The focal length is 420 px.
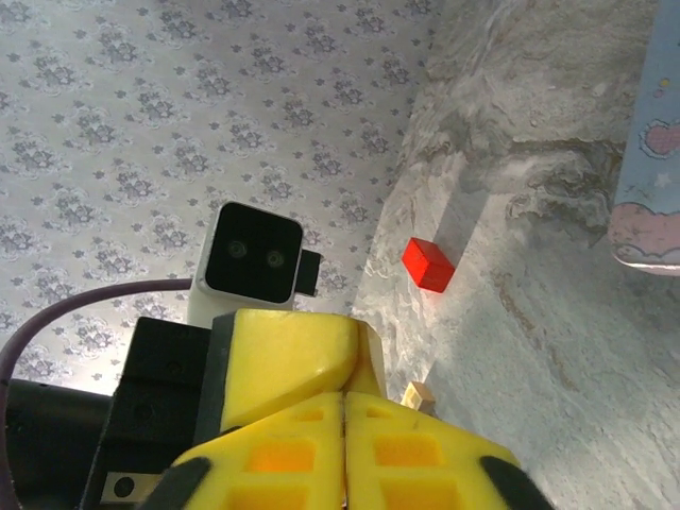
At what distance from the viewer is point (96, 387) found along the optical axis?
0.602 meters

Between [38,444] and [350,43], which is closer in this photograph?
[38,444]

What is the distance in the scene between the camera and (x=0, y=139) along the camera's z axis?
1.788 ft

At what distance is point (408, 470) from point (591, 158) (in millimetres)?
289

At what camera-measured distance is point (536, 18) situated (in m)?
0.384

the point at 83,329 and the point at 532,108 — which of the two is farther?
the point at 83,329

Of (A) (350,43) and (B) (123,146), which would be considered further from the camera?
(A) (350,43)

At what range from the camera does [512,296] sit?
0.318 metres

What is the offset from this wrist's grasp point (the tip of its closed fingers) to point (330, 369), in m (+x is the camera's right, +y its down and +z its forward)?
(-0.004, -0.008, 0.007)

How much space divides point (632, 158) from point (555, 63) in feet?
0.730

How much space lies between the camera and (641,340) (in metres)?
0.217

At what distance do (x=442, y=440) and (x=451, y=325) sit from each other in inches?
12.94

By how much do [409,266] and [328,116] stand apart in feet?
1.069

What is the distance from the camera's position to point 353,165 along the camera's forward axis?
2.181ft

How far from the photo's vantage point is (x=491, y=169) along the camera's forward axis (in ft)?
1.277

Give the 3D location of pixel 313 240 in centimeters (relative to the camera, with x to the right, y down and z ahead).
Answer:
(-4.4, -2.4, 66.5)

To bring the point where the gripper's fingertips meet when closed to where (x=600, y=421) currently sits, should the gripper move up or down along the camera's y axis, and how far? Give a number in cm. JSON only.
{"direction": "down", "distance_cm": 5.6}

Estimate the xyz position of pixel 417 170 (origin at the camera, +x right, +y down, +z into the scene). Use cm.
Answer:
(10.1, -11.3, 55.3)

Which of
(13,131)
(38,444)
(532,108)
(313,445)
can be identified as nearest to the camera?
(313,445)

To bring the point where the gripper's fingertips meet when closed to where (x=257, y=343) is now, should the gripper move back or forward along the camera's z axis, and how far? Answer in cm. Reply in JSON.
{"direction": "forward", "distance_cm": 1.9}

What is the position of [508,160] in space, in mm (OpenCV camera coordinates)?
(148, -84, 368)

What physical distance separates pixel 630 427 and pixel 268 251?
0.669 ft

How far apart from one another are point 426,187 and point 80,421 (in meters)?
0.428

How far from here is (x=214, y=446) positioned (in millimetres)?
68

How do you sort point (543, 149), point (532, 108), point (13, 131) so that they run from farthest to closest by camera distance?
point (13, 131), point (532, 108), point (543, 149)

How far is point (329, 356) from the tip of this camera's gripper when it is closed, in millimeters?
14

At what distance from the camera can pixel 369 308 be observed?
585 mm
